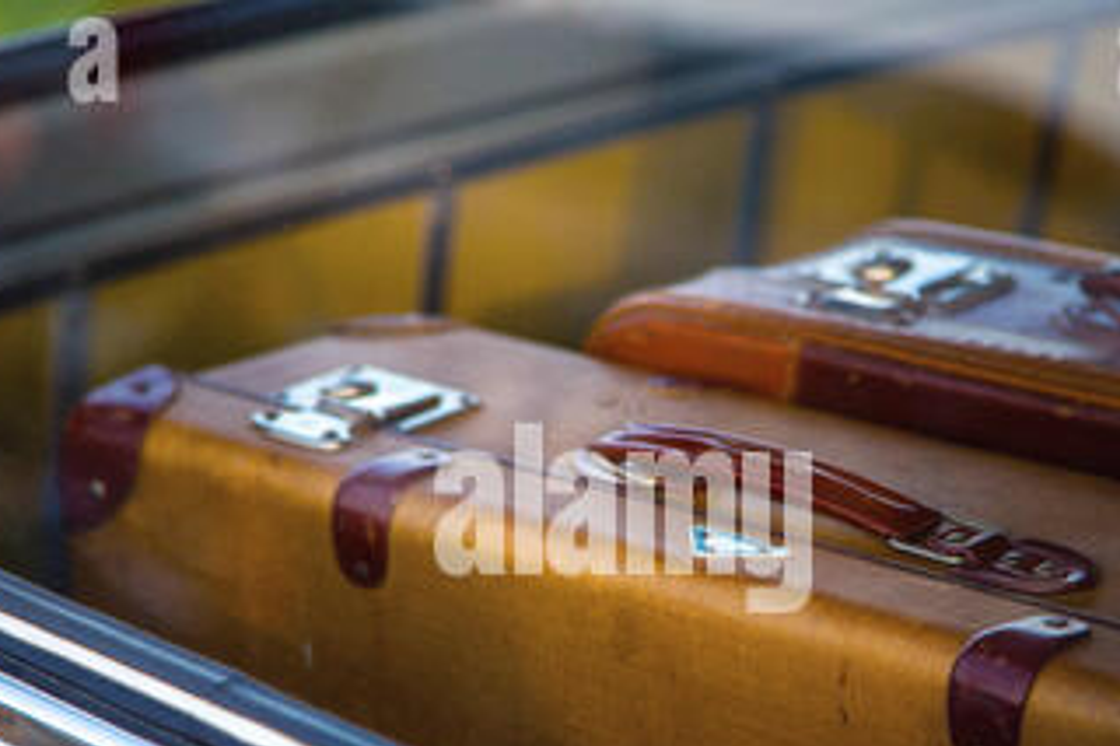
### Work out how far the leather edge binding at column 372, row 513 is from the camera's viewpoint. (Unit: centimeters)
91.1 cm

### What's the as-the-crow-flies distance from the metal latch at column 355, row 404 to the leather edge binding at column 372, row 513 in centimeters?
6.6 cm

